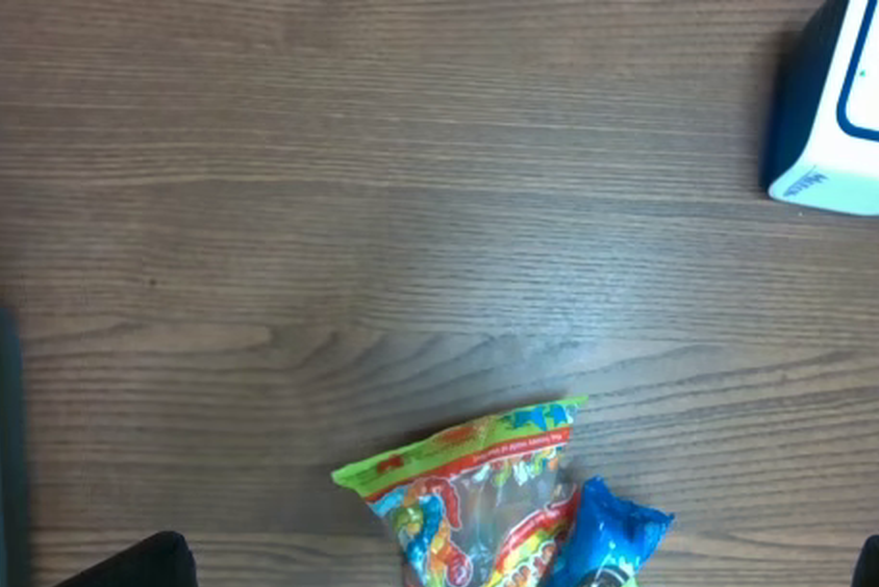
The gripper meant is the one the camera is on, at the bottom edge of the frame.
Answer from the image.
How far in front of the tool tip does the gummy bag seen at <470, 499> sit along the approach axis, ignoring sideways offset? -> About 19.0 cm.
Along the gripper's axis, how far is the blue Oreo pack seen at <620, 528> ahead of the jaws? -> About 19.3 cm.
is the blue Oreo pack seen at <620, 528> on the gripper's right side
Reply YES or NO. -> YES.
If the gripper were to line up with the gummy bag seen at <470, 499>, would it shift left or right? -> Left.
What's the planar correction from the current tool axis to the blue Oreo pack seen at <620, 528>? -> Right: 5.8 cm and down: 16.7 cm.
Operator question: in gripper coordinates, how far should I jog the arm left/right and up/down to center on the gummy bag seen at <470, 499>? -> Left: 2.3 cm and down: 14.4 cm.
